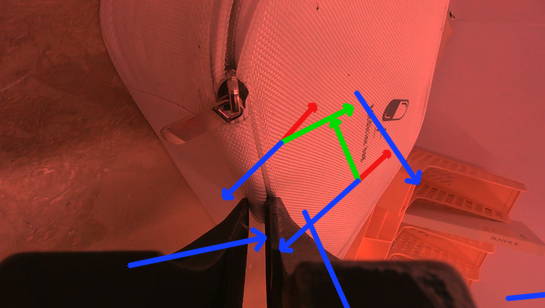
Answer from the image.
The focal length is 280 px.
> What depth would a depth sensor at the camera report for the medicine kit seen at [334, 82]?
5.8 inches
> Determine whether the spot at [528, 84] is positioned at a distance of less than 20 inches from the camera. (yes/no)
no
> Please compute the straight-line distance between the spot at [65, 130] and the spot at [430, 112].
34.4 inches
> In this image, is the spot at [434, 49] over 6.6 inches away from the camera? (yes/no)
yes
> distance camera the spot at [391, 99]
7.9 inches
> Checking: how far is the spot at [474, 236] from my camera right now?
20.4 inches
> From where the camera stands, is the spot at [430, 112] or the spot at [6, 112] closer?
the spot at [6, 112]
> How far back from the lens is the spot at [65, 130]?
5.3 inches
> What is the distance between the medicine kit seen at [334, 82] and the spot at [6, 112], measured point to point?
5.9 inches
